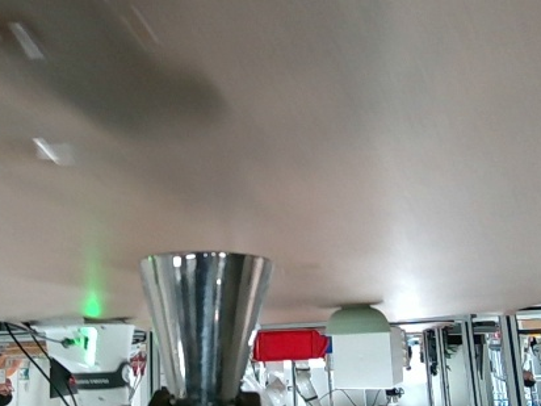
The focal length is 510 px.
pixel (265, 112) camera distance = 15 centimetres
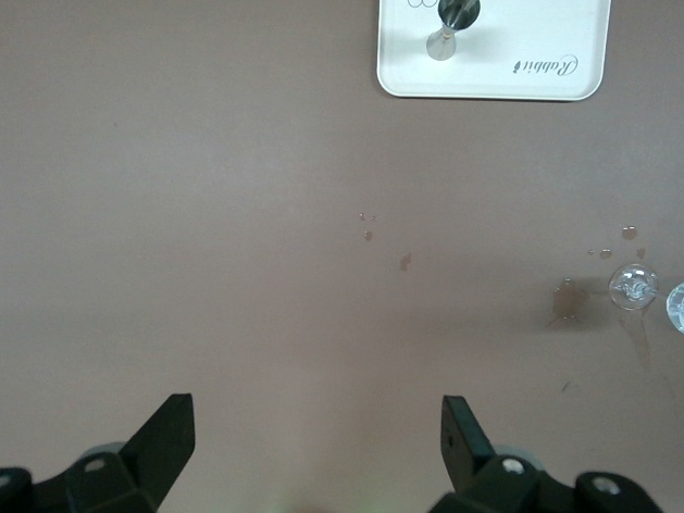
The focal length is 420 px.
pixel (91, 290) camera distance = 65 centimetres
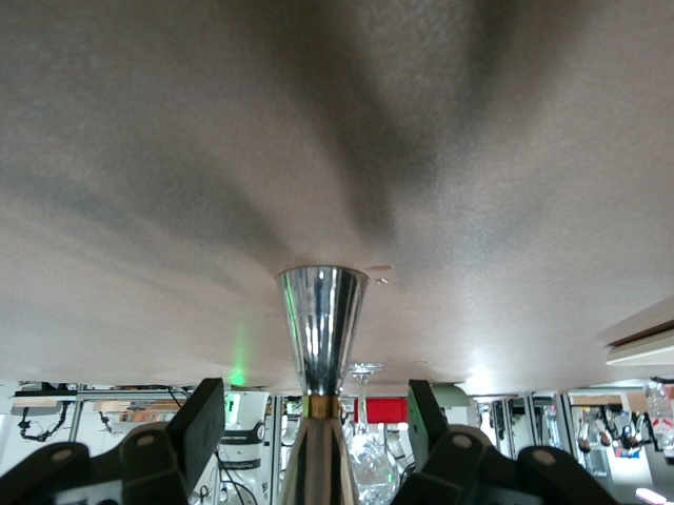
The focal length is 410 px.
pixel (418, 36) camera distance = 6 centimetres
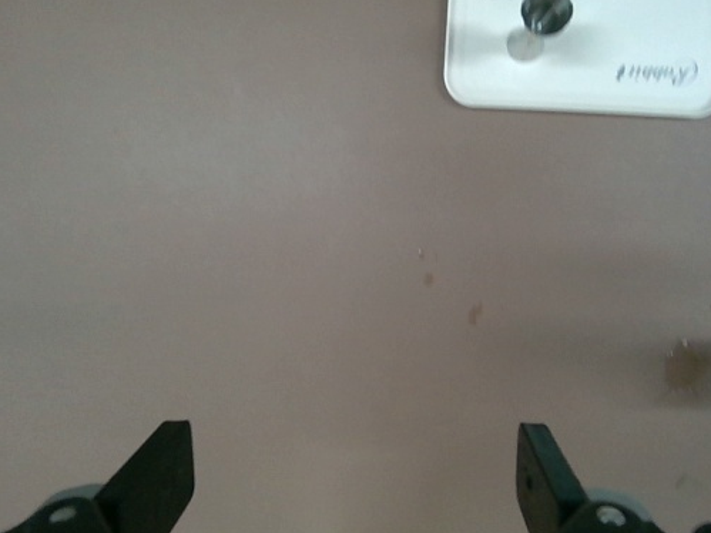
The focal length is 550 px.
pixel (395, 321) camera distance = 65 centimetres
